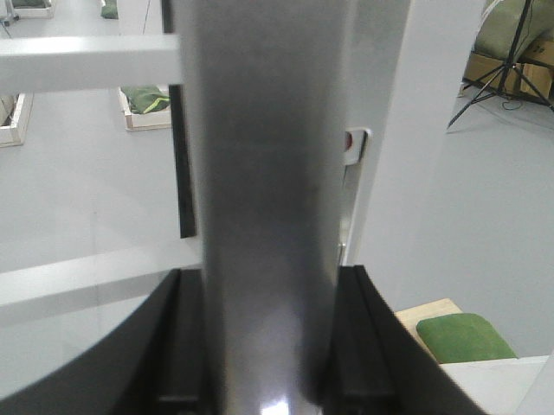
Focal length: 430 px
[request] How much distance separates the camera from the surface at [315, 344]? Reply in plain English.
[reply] The range from the camera to the surface at [315, 344] is 0.09 m.
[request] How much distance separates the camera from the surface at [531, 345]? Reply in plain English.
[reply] The range from the camera to the surface at [531, 345] is 1.22 m.
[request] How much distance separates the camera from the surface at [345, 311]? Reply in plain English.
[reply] The range from the camera to the surface at [345, 311] is 0.09 m.
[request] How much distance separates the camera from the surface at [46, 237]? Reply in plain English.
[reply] The range from the camera to the surface at [46, 237] is 1.57 m.
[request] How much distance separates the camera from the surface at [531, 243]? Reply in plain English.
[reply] The range from the camera to the surface at [531, 243] is 1.60 m.
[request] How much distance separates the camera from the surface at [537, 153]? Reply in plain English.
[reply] The range from the camera to the surface at [537, 153] is 2.18 m.
